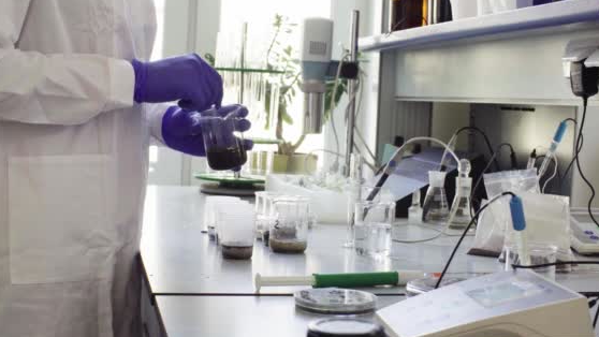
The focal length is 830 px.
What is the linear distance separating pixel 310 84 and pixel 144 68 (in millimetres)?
858

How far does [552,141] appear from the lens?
1.94 m

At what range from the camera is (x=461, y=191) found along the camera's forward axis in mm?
1896

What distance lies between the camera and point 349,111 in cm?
239

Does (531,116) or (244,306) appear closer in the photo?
(244,306)

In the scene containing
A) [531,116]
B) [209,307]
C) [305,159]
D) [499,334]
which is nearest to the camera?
[499,334]

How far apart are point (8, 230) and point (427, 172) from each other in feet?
3.51

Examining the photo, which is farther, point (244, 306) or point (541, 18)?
point (541, 18)

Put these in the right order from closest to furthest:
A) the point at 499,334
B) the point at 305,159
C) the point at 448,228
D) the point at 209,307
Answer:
1. the point at 499,334
2. the point at 209,307
3. the point at 448,228
4. the point at 305,159

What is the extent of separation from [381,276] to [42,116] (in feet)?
2.17

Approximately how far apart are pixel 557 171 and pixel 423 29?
19.5 inches

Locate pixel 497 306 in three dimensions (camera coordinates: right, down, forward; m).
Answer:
(0.22, 0.15, 0.92)

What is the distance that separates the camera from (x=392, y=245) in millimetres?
1710

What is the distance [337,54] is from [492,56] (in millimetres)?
1854

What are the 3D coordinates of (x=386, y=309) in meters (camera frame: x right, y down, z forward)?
(0.11, 0.17, 1.02)

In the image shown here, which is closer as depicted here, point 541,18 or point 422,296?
point 422,296

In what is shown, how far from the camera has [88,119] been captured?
1504 mm

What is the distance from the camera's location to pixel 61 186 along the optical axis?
1507 millimetres

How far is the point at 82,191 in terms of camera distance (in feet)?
5.01

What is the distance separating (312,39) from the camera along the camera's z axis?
2400 millimetres

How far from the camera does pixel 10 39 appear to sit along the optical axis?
1456 millimetres

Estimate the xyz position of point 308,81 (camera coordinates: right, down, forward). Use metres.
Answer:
(0.03, -0.25, 2.40)

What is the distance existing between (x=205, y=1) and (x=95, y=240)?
2.33 m
